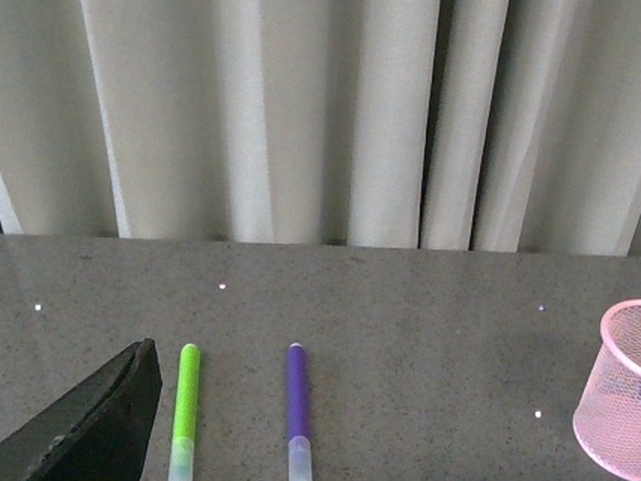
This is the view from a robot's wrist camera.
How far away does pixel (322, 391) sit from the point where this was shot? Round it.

Close to 48 centimeters.

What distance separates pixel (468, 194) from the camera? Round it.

Roughly 64 centimeters from the viewpoint.

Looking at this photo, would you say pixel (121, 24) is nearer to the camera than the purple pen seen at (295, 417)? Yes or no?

No.

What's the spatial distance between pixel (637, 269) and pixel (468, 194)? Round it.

About 21 centimeters apart.

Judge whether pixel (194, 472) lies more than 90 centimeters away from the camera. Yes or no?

No.

